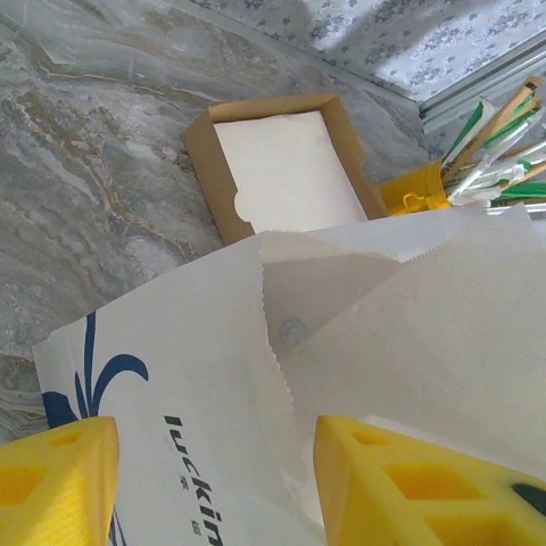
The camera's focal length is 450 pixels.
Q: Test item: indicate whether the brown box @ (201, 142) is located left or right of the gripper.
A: left
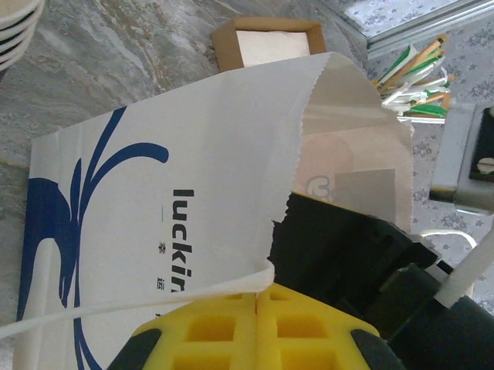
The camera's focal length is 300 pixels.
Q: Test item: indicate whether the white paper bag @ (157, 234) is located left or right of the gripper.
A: left
